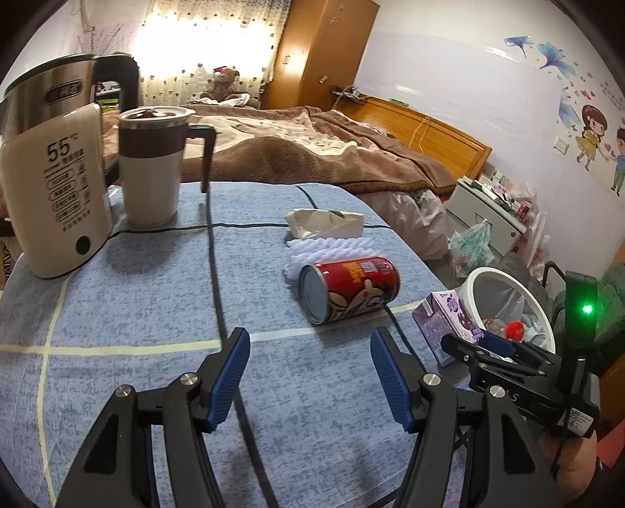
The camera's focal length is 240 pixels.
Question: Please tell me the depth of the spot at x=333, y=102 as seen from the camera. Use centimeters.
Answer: 185.7 centimeters

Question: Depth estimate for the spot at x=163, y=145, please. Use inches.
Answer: 7.4 inches

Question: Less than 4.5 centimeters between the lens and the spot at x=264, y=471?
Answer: no

